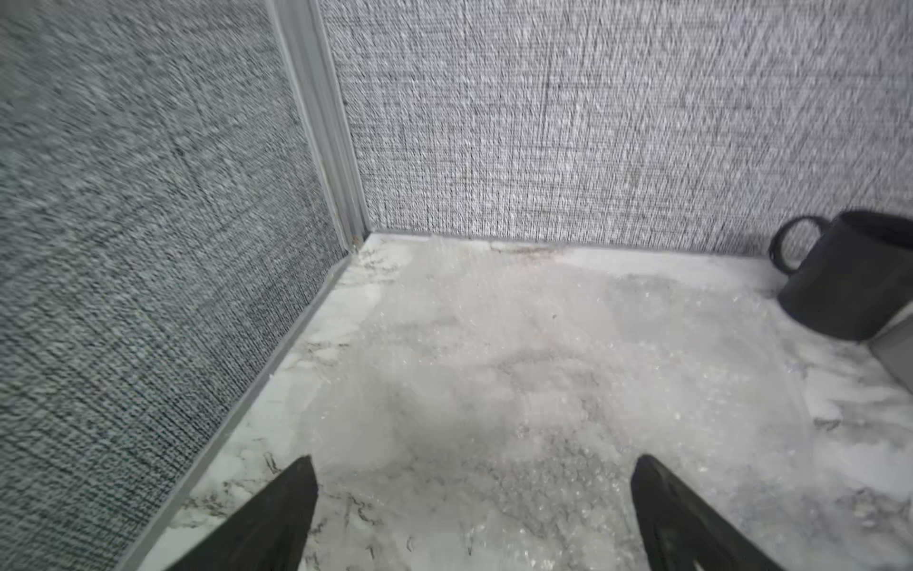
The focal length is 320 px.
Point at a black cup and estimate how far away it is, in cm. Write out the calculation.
Pixel: (825, 290)
Opposite edges: (840, 213), (840, 338)
Span in the image = 338 - 213 = 125 px
Actual span ≈ 11.3 cm
Depth = focal length * actual span / span in the image = 320 * 11.3 / 125 = 28.9 cm
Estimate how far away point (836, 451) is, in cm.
23.5
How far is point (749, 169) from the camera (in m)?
0.395
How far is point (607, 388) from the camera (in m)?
0.274
